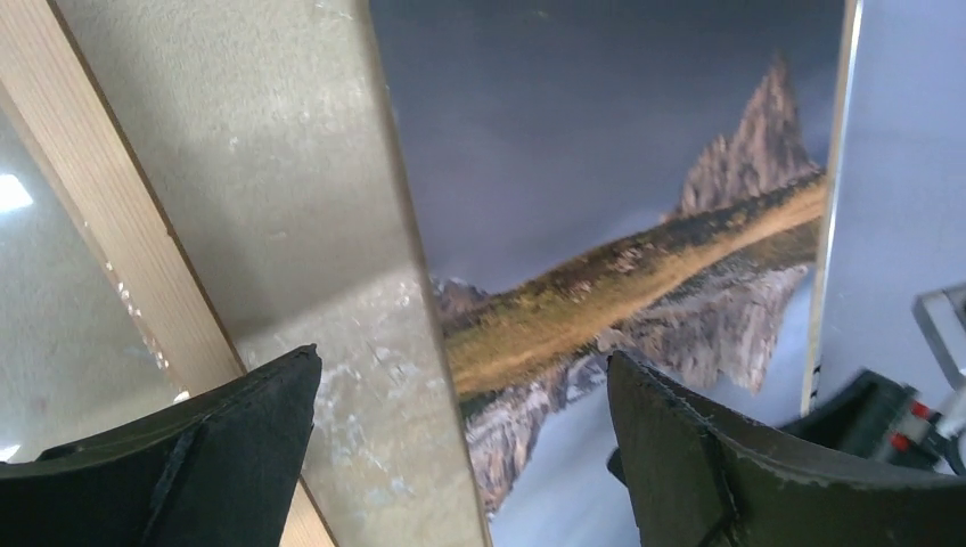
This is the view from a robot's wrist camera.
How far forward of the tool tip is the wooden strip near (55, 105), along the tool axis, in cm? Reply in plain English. For the fingertips to be even with the wooden strip near (55, 105), the arm must advance 3.4 centimetres.
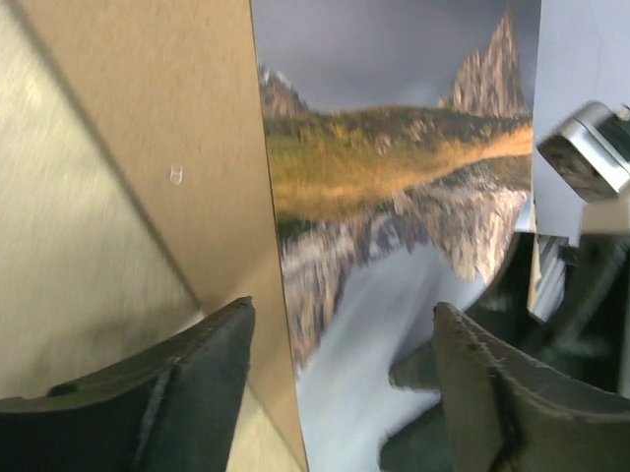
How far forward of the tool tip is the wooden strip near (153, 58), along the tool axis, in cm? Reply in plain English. For the fingertips to be even with the wooden strip near (153, 58), the arm must advance 4.5 centimetres.
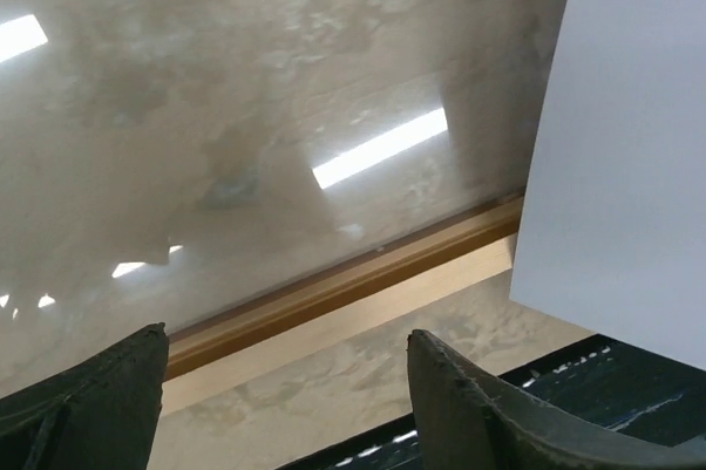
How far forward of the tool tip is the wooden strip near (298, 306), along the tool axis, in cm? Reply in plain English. For the fingertips to be even with the wooden strip near (298, 306), the arm must advance 3.7 centimetres.
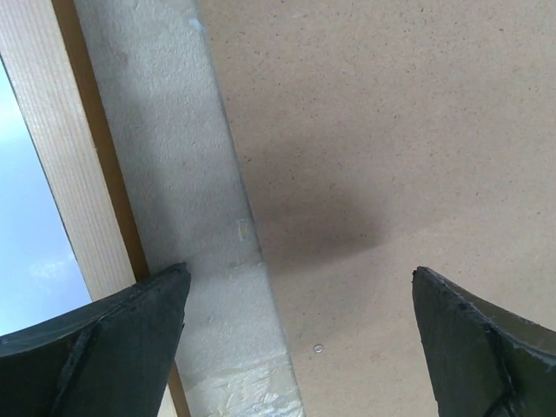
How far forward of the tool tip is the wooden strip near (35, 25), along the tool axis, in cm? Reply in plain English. For the fingertips to be even with the wooden strip near (35, 25), the arm must advance 3.0 centimetres.
